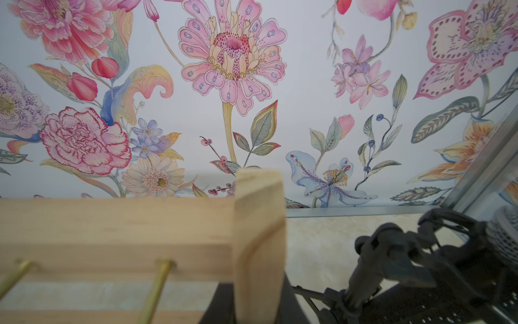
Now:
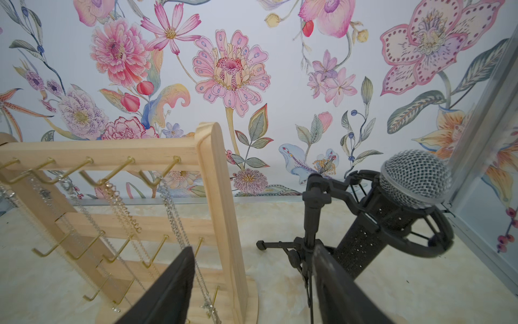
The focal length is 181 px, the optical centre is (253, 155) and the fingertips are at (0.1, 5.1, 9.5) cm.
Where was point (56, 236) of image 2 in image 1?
out of view
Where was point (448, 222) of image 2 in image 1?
out of view
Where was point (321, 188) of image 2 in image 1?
[405, 251]
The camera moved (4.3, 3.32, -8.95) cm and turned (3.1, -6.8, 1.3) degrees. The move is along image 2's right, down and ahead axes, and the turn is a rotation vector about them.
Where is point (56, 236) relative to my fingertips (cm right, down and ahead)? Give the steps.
Same point in image 1: out of view, so can't triangulate
Depth ≈ 20.9 cm
Right of the camera ≈ -22.7 cm
Down from the camera ≈ 8.8 cm
From the fingertips = (right, down, depth) - fingertips = (-22.7, 8.8, 20.9) - (0.1, 5.1, 9.5) = (-22.8, 3.7, 11.4) cm
Between the fingers? no
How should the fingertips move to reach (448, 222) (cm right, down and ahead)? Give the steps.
Same point in image 1: out of view, so can't triangulate
Depth ≈ 17.7 cm
Right of the camera ≈ 19.2 cm
Down from the camera ≈ 6.1 cm
From the fingertips = (right, down, depth) - fingertips = (19.2, 6.1, 17.7) - (0.1, 5.1, 9.5) = (19.1, 1.0, 8.2) cm
Between the fingers? no
